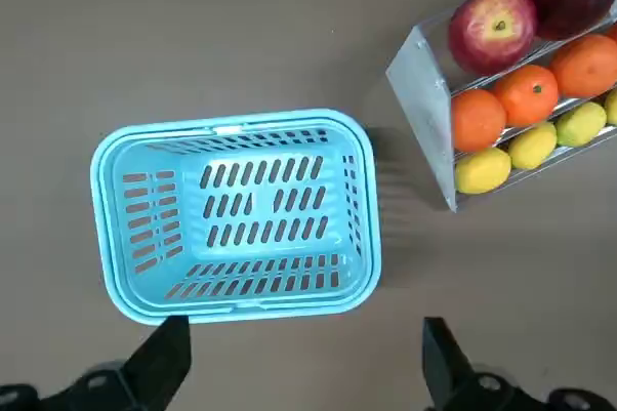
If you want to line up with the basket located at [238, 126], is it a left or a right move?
left

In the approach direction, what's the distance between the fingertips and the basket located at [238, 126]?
roughly 0.302 m

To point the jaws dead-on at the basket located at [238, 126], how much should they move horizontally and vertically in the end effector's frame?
0.099 m to the left / 0.089 m up

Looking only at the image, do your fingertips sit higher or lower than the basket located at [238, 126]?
lower

